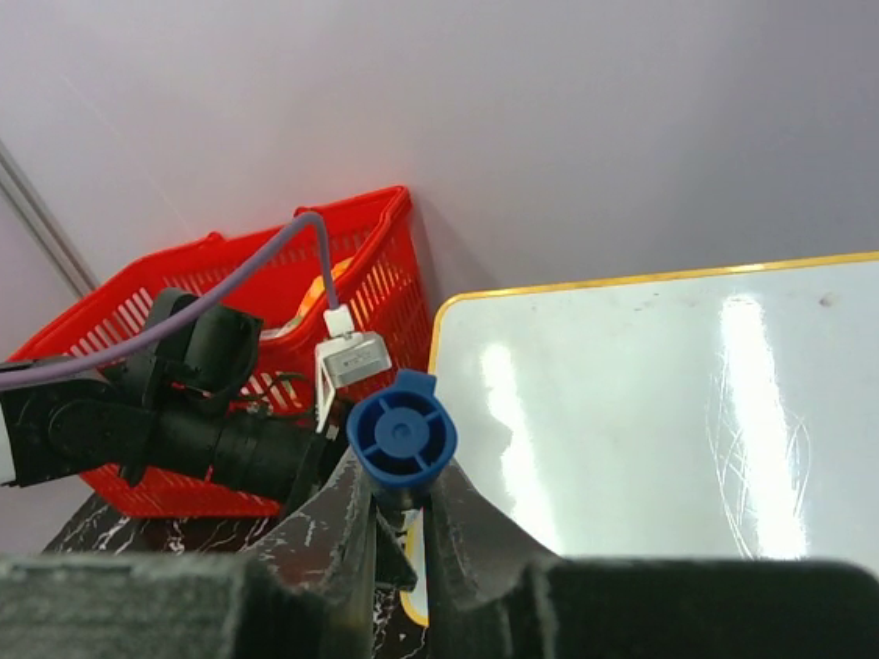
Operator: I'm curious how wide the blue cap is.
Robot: 1.5 centimeters.
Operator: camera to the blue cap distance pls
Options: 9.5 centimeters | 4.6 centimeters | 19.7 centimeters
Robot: 9.5 centimeters
